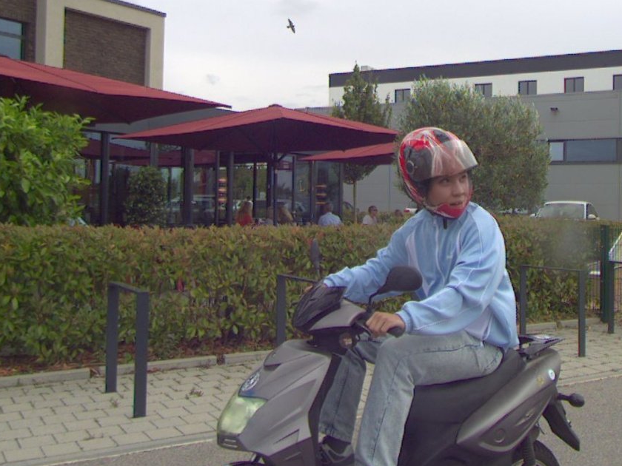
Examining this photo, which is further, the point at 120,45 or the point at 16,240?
the point at 120,45

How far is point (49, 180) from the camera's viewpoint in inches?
268

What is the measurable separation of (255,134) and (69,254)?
10717 millimetres

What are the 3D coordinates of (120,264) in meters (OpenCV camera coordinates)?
(-1.61, 0.25, 6.22)

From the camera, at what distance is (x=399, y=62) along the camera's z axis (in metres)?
71.7

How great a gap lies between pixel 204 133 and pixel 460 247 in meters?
13.0

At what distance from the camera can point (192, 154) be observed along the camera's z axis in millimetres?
21288

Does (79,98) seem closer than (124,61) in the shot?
Yes

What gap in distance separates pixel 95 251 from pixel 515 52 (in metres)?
65.3

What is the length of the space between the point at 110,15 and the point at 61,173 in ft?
50.5

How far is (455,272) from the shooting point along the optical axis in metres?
3.02

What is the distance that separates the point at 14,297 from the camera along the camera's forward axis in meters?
6.00

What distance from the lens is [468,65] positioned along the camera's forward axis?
2689 inches

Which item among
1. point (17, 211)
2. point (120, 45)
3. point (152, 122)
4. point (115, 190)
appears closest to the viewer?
point (17, 211)

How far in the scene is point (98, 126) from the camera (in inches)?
632

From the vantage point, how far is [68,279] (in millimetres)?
6007

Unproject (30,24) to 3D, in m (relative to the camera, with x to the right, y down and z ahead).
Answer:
(-7.39, -5.30, 19.00)

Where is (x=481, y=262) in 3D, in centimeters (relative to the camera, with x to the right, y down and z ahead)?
(66, 10, 281)

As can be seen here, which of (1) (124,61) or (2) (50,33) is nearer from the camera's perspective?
(2) (50,33)

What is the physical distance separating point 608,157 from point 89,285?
33.3m

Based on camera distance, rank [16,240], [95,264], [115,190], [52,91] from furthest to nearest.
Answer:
[115,190] → [52,91] → [95,264] → [16,240]

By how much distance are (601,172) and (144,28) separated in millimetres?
23619

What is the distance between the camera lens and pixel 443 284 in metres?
3.21
